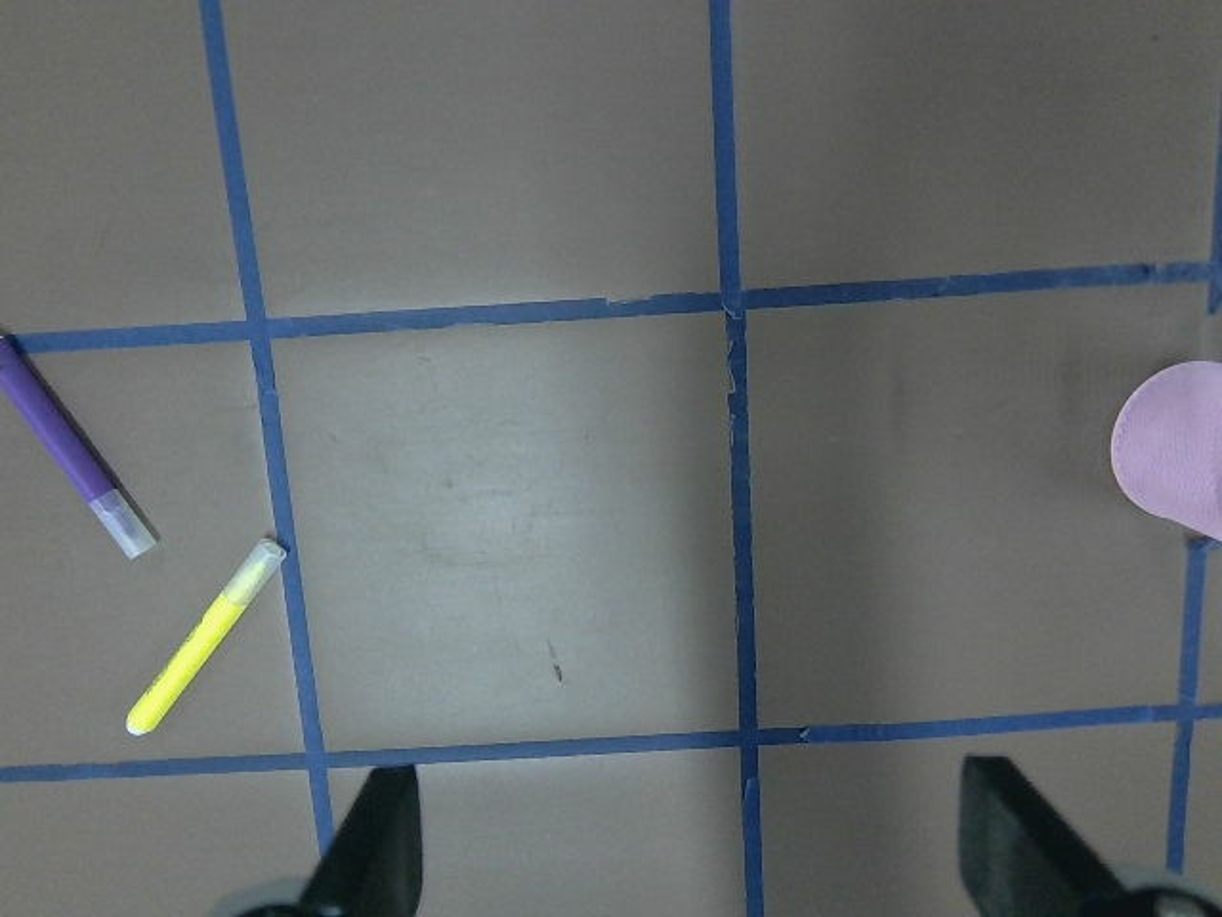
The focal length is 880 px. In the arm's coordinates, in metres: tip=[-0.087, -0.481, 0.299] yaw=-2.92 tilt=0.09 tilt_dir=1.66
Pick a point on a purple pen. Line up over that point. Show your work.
Purple pen: pixel (65, 449)
Where the gripper would land: (647, 458)
Error right in the picture ≈ -0.299 m
Error up in the picture ≈ 0.007 m
Picture right, in the arm's axes = (cos(yaw), sin(yaw)) = (cos(-2.92), sin(-2.92)) = (-0.976, -0.220)
Picture up, in the arm's axes = (-sin(yaw), cos(yaw)) = (0.220, -0.976)
Move = error right · picture right + error up · picture up = -0.299 · (-0.976, -0.220) + 0.007 · (0.220, -0.976) = (0.293, 0.059) m
New position = tip + move = (-0.087, -0.481) + (0.293, 0.059) = (0.206, -0.422) m
Distance to move = √(0.293² + 0.059²) = 0.299 m
Lined up before the move (within 0.02 m)? 0.299 ≥ 0.02, so no
